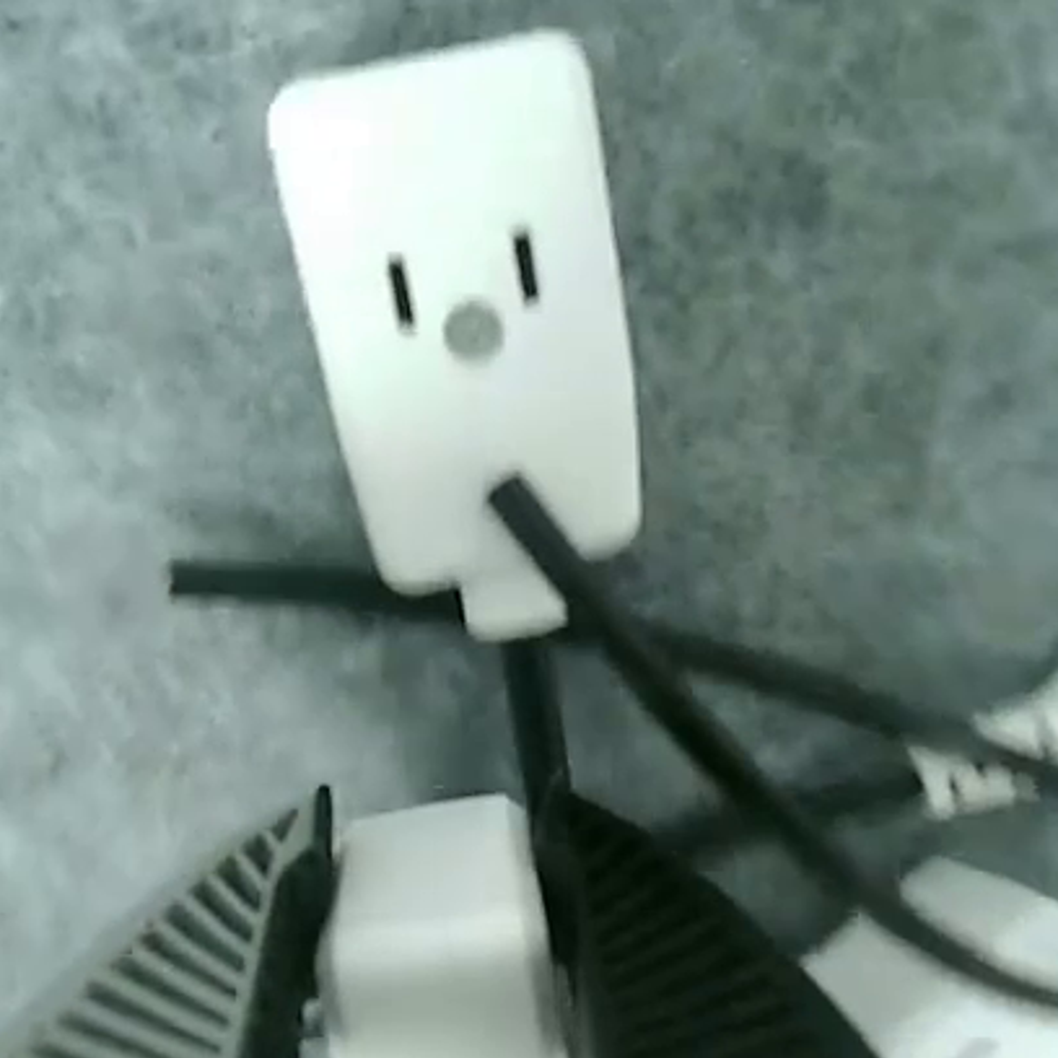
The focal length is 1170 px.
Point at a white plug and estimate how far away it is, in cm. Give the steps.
Location: (442, 180)
Endpoints: (420, 58), (534, 630)
Size in pixels = √((534 − 420)² + (630 − 58)²) = 583 px
Real size ≈ 5.5 cm
Distance from the camera = focal length × real size / size in pixels = 1170 × 5.5 / 583 = 11.0 cm
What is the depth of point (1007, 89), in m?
0.133
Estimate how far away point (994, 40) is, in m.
0.131
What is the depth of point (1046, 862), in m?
0.156
